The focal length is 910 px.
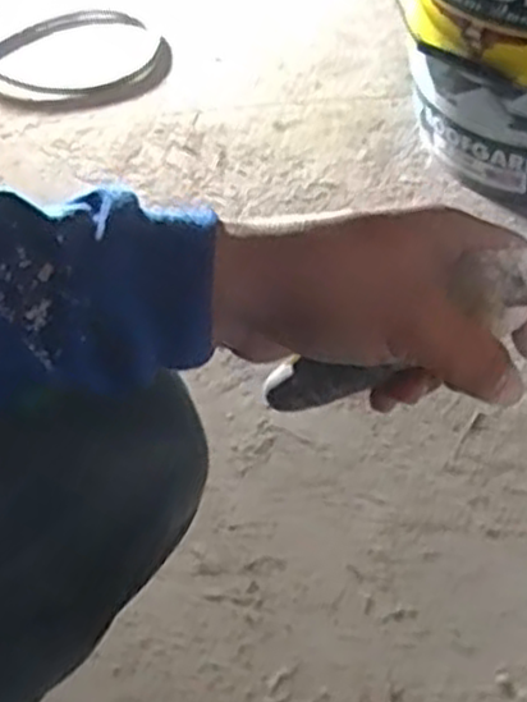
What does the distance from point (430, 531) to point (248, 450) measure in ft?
0.50

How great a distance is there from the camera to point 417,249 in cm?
32.2

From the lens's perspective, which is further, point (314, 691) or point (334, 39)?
point (334, 39)

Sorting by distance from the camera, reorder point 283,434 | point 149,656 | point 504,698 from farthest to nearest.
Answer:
1. point 283,434
2. point 149,656
3. point 504,698

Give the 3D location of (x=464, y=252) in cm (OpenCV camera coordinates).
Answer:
(7.4, -3.6, 32.6)

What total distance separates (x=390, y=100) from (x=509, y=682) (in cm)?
61.4

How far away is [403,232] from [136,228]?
93mm

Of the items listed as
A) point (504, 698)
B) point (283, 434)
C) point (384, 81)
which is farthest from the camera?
point (384, 81)

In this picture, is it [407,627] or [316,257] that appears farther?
[407,627]

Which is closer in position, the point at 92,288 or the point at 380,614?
the point at 92,288

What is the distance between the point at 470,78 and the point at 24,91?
523 millimetres

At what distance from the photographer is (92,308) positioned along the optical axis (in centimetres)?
31.3

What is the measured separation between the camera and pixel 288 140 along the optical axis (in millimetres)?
956

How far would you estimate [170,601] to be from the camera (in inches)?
25.09

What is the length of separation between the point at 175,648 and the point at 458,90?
49.3cm

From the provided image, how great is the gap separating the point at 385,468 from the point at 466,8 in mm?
358

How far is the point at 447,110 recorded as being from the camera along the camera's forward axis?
0.80 m

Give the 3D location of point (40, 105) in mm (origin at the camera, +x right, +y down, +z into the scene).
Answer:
(-236, -264, 1014)

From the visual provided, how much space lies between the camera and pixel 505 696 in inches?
21.98

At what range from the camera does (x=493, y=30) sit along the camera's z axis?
679 millimetres

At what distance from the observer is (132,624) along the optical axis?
0.63 meters

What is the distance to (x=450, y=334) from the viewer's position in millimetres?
320

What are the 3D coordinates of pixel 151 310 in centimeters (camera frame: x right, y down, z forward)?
(-3.7, -1.4, 31.4)
